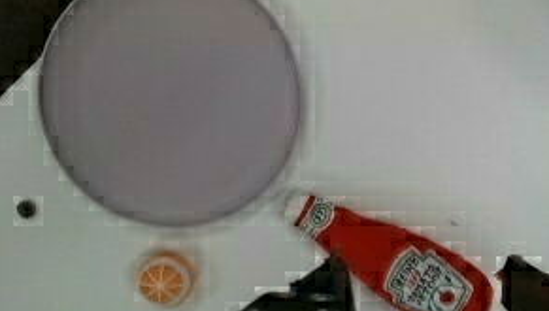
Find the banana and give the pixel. Not found.
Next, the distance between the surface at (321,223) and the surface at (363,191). 5.3 centimetres.
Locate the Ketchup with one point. (389,261)
